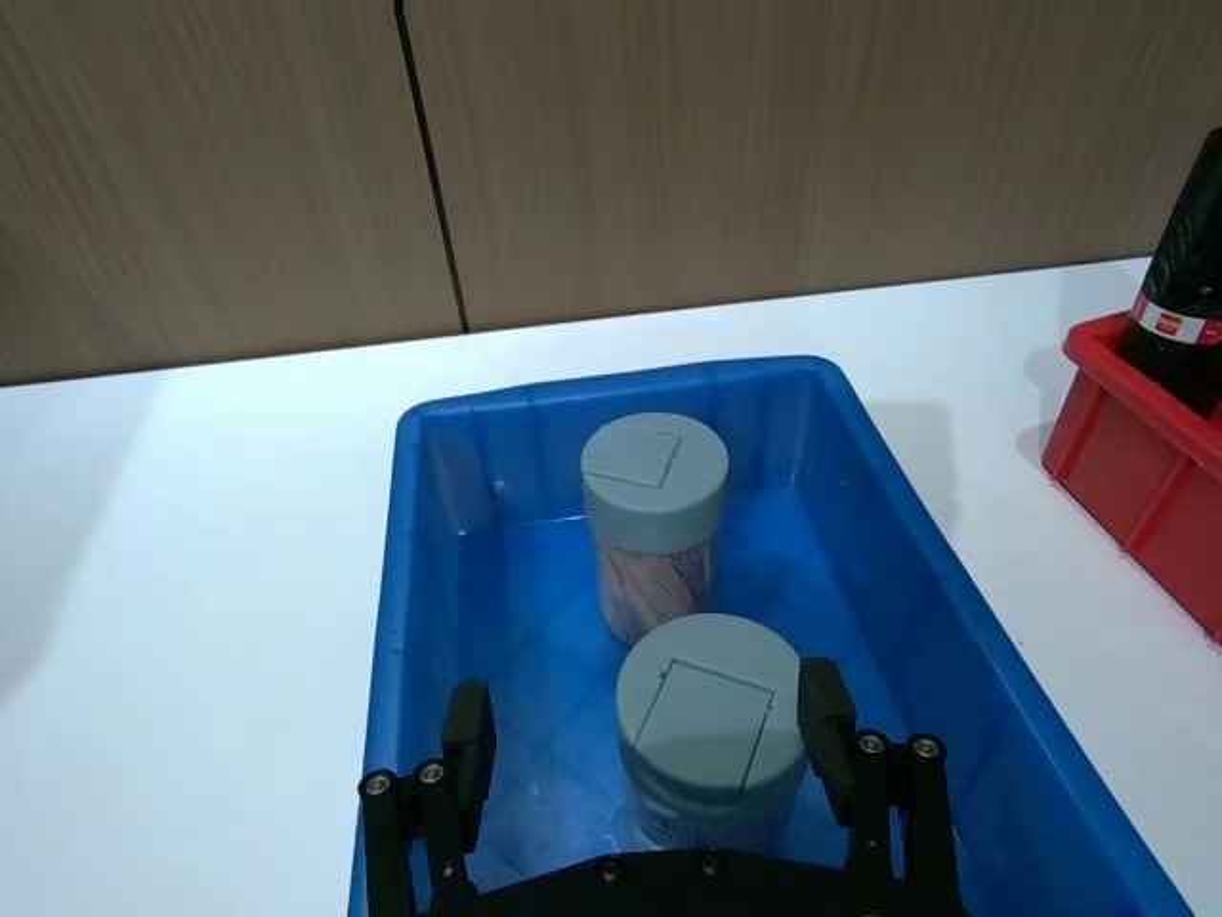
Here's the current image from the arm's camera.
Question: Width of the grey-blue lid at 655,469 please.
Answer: ~4 cm

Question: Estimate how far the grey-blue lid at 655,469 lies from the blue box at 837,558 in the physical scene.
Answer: ~11 cm

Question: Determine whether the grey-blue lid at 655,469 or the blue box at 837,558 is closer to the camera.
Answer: the grey-blue lid

